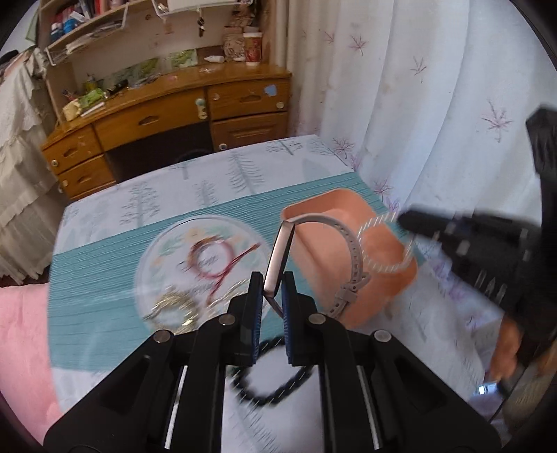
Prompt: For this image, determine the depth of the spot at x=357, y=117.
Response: About 53.1 cm.

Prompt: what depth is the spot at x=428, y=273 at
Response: That's 27.1 cm.

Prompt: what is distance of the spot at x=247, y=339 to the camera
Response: Roughly 7.2 cm.

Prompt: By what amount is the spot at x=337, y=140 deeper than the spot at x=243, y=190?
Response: 29.6 cm farther.

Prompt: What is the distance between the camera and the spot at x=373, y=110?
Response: Roughly 44.5 cm from the viewpoint.

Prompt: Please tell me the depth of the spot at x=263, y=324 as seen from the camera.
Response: Roughly 23.4 cm from the viewpoint.

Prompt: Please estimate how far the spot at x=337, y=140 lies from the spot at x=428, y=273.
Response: It's about 53.4 cm.

